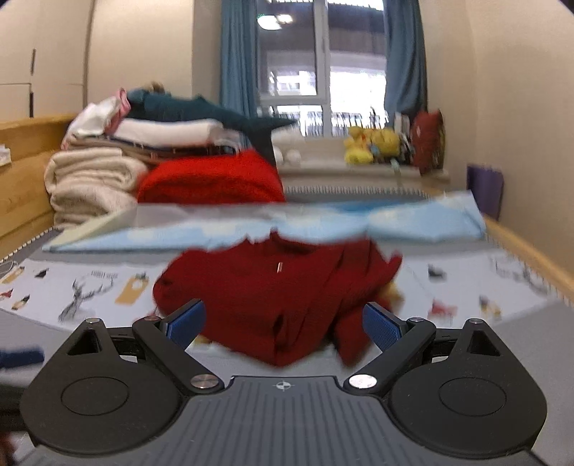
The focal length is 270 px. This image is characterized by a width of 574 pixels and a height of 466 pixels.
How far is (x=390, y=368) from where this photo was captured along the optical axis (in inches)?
2.40

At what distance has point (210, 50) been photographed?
4.628ft

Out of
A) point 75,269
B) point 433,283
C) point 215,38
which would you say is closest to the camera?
point 433,283

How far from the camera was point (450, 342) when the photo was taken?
0.07m

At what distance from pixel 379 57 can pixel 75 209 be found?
95.45 inches

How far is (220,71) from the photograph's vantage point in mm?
1677

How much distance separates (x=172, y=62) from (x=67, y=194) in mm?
894

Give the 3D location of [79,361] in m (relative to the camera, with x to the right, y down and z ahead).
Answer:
(-0.056, 0.033, 0.052)

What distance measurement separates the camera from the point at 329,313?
1.354 feet

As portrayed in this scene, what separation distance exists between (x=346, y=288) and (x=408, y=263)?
320mm

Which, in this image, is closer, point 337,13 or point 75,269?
point 75,269

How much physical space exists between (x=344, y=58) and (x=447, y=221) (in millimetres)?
1789

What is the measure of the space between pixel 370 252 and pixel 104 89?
1.74 metres

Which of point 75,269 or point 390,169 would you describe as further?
point 390,169

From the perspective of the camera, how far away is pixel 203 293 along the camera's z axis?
50.2 centimetres

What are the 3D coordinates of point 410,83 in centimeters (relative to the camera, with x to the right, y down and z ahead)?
(94.1, -117.2, 158.9)

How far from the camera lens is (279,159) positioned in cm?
138.4

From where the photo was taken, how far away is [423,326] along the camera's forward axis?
0.08 m

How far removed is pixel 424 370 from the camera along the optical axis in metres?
0.06

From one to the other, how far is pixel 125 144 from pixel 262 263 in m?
0.81

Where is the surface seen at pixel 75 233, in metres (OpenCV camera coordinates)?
(-0.823, -0.029, 0.827)

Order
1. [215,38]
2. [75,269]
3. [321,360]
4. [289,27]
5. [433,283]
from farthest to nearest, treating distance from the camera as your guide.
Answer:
[289,27] → [215,38] → [75,269] → [433,283] → [321,360]

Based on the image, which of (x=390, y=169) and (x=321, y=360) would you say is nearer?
(x=321, y=360)
